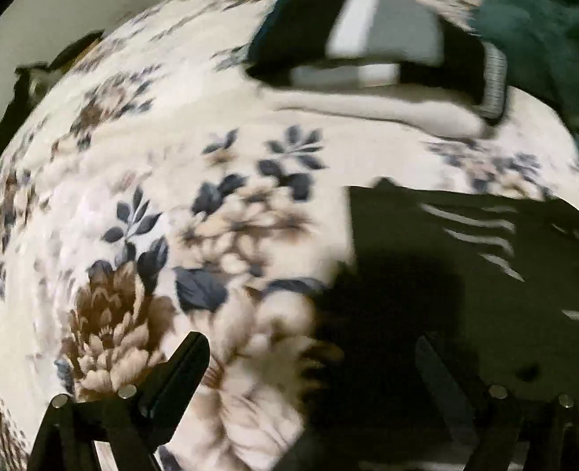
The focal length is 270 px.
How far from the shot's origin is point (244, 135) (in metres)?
0.26

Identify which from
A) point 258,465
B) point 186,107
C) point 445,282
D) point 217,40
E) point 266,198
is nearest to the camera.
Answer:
point 258,465

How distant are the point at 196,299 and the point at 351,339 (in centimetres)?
12.1

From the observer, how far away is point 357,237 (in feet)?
0.70

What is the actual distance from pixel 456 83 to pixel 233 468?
38.4cm

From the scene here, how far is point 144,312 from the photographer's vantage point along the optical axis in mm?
196

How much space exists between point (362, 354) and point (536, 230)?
8.72 inches

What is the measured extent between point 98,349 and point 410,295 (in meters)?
0.27

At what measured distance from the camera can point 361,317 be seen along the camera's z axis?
0.19 metres

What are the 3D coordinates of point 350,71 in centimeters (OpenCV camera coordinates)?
(5.4, -15.7, 22.2)

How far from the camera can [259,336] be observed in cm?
18.8

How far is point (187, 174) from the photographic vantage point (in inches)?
9.77

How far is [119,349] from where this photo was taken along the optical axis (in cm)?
18.4

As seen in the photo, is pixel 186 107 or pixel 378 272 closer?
pixel 378 272

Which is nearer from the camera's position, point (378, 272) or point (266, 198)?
point (378, 272)

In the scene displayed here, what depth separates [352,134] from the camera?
0.843ft

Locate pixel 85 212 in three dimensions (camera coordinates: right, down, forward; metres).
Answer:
(-0.228, -0.030, 0.244)

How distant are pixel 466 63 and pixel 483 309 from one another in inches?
9.40

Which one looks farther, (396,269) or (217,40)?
(217,40)

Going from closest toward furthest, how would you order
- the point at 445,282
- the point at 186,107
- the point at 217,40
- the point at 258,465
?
the point at 258,465 < the point at 445,282 < the point at 186,107 < the point at 217,40

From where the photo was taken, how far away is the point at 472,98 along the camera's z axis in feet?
0.67

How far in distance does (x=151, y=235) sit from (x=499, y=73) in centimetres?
39.5

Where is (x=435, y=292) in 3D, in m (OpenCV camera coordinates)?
(0.111, 0.042, 0.185)
